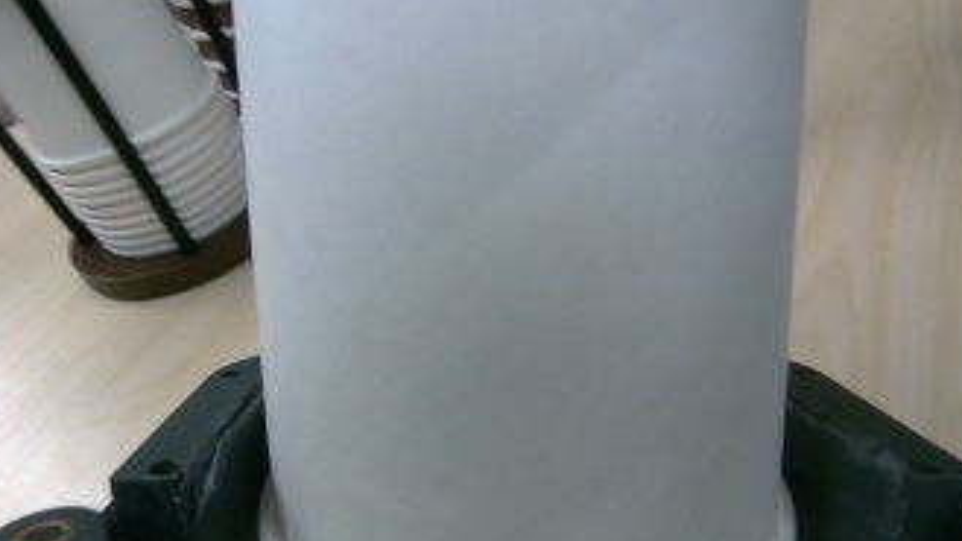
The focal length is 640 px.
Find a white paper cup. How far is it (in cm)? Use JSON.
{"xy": [521, 150], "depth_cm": 5.1}
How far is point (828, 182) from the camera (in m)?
0.208
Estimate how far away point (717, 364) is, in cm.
5.9
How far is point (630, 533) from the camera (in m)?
0.060
